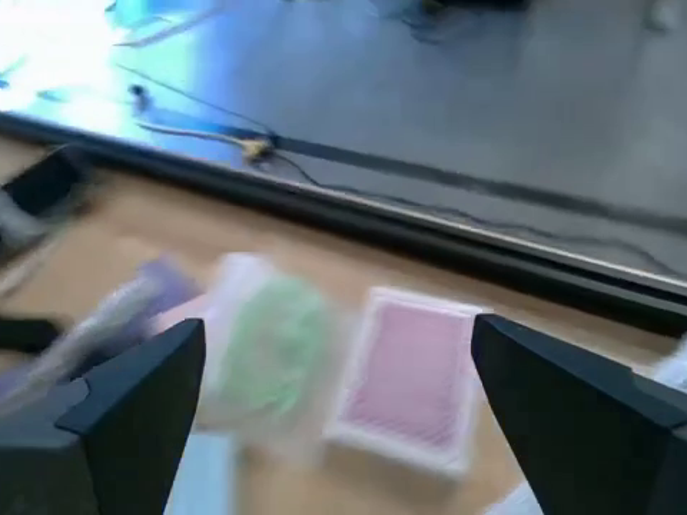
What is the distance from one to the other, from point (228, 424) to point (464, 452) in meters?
0.122

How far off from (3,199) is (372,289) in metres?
0.296

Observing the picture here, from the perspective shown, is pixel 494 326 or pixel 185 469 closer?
pixel 494 326

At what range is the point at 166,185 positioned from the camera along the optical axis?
376 millimetres

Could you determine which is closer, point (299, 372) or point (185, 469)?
point (185, 469)

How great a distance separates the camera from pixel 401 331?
0.262m

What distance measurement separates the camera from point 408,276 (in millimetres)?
305

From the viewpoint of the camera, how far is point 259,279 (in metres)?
0.295

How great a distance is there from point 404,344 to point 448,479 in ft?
0.228

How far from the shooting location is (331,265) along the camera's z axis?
314mm

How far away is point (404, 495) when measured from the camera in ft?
0.732

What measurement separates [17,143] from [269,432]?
400mm

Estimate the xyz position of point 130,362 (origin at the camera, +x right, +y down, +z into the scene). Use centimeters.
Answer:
(-3.6, 1.8, 7.4)

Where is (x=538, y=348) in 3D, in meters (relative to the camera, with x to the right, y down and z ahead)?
(0.035, 0.017, 0.088)

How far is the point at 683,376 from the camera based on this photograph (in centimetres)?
22.0

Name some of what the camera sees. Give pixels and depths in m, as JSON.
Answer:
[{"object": "green packet", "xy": [276, 344], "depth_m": 0.278}, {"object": "pink card box", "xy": [405, 375], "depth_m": 0.247}]

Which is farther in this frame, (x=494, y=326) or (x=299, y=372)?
(x=299, y=372)

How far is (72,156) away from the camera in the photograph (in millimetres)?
374
